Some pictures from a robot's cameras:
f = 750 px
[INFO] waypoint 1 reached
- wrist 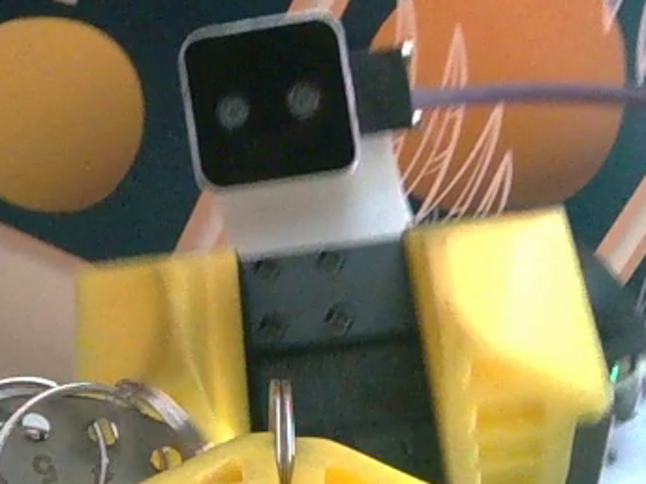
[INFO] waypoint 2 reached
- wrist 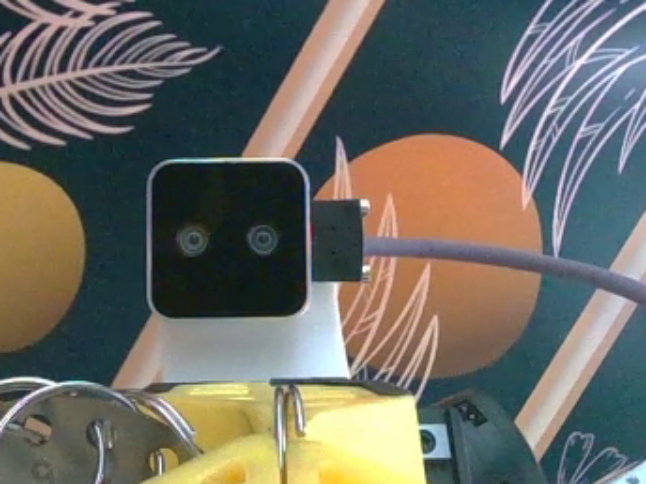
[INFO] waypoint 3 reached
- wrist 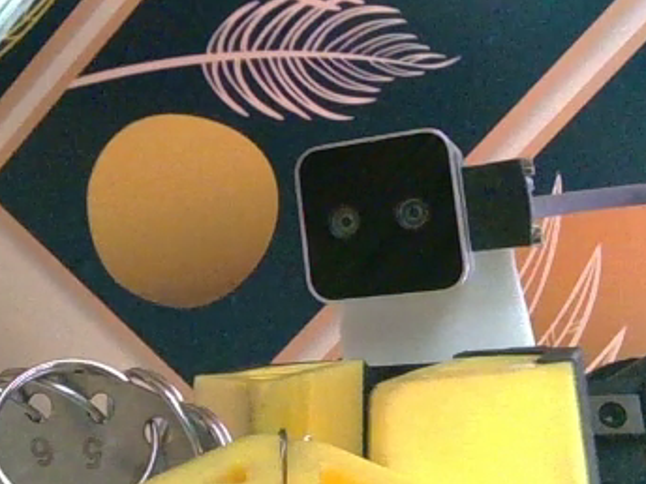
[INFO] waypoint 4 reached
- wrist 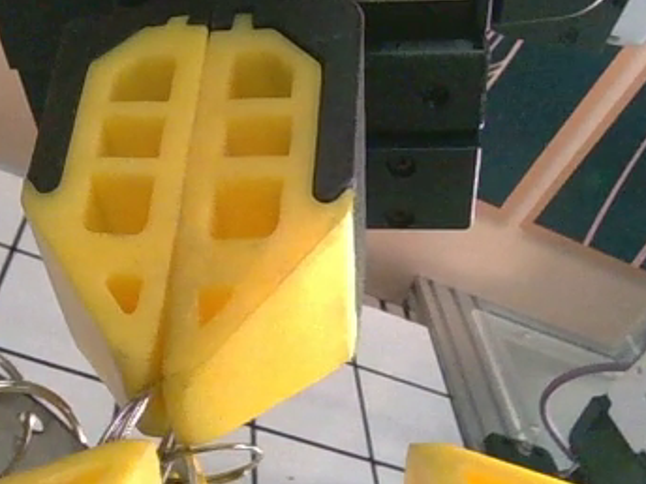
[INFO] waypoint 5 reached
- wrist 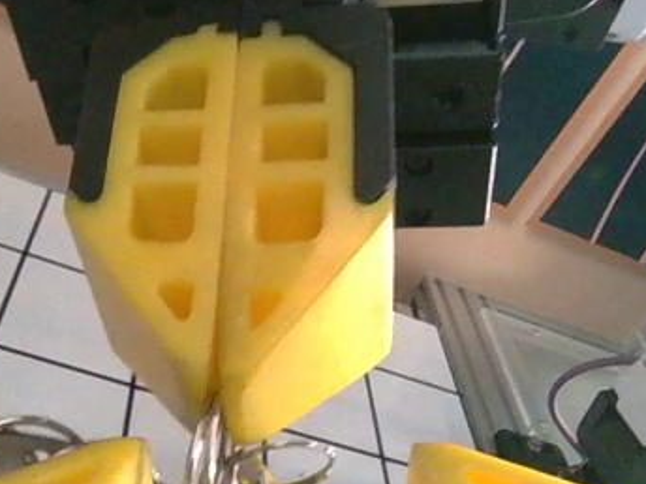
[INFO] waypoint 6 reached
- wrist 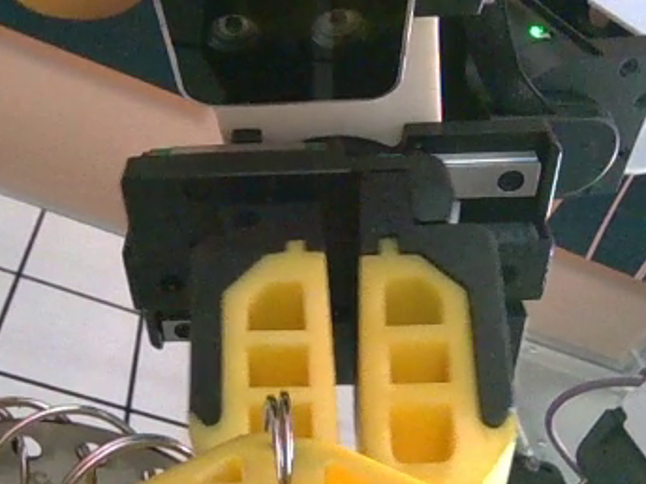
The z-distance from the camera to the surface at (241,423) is 128 mm.
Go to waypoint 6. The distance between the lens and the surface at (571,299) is 872 mm.
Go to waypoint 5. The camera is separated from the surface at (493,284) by 862 mm.
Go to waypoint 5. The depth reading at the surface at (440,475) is 83 mm.
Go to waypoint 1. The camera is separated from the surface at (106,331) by 116 mm.
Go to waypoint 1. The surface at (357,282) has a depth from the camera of 177 mm.
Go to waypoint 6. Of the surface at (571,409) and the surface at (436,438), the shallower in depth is the surface at (436,438).
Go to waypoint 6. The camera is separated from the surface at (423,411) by 131 mm.
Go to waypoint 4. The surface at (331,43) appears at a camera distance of 119 mm.
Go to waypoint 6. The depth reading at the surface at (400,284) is 144 mm.
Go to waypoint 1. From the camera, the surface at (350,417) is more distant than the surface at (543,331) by 58 mm.
